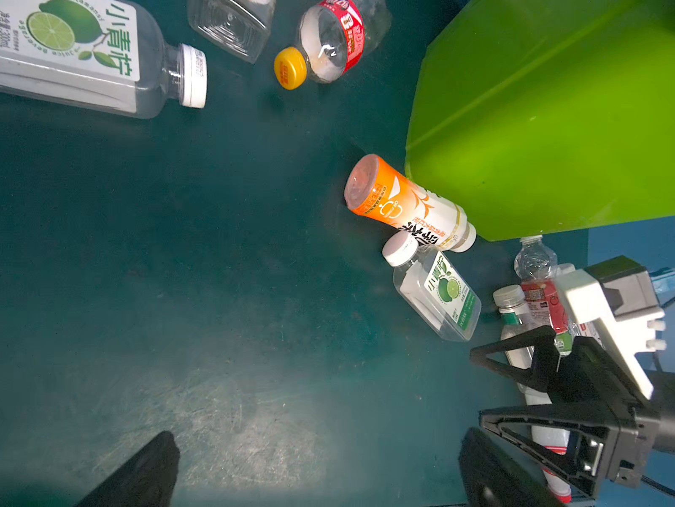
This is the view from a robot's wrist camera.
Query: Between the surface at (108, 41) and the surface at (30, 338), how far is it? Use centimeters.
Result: 19.8 centimetres
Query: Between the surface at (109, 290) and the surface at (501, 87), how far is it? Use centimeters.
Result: 38.1 centimetres
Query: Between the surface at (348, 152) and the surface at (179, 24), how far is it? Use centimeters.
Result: 19.4 centimetres
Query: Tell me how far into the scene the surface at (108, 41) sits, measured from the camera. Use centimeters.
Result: 19.5 centimetres
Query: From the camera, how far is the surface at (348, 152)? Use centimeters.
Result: 34.6 centimetres
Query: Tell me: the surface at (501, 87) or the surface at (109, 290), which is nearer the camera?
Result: the surface at (109, 290)
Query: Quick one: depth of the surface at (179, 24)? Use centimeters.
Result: 26.0 centimetres
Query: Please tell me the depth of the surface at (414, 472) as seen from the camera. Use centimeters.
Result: 34.6 centimetres
